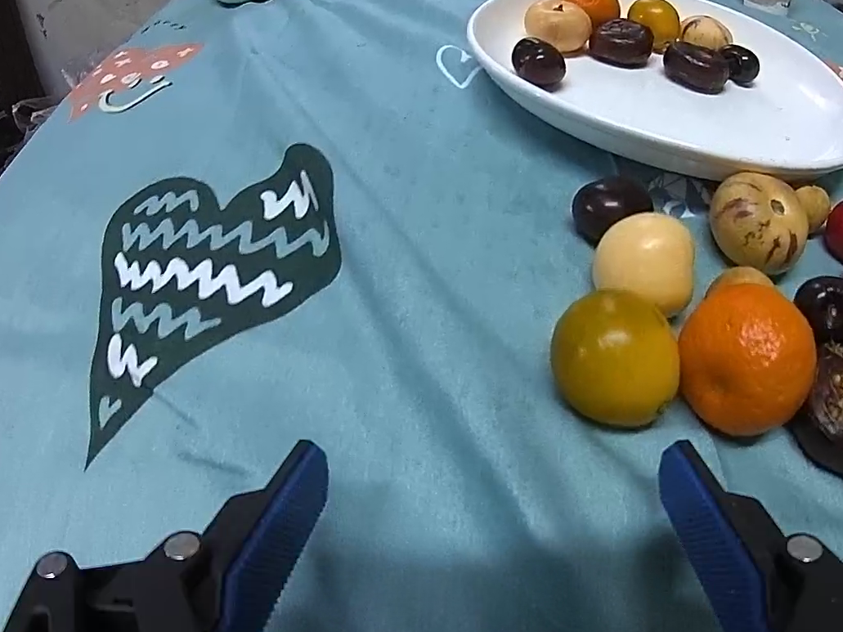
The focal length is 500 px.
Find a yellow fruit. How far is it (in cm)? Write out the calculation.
Location: (612, 342)
Opposite edges: (614, 290), (614, 425)
Apparent size = 425 - 290 = 135 px
Physical size: about 3.9 cm
Distance from the camera = focal length * physical size / apparent size = 500 * 3.9 / 135 = 14.4 cm
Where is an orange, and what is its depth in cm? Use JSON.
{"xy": [747, 354], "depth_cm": 12.8}
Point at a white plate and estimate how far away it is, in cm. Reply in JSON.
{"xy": [798, 125], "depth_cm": 26.2}
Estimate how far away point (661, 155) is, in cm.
20.0
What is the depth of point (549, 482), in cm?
13.9
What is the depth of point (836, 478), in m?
0.14
